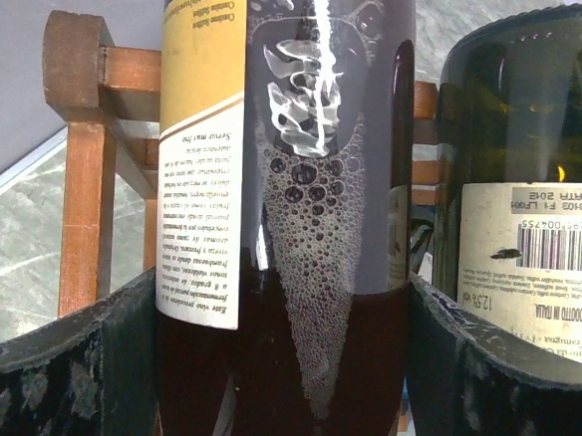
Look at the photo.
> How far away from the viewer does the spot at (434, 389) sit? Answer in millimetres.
about 104 millimetres
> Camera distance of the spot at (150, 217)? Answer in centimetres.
about 34.6 centimetres
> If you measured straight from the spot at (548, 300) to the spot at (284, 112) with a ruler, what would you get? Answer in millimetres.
about 92 millimetres
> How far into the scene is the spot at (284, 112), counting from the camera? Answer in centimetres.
about 10.1 centimetres
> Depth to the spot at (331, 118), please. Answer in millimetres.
about 103 millimetres
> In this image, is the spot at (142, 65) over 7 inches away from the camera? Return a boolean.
false
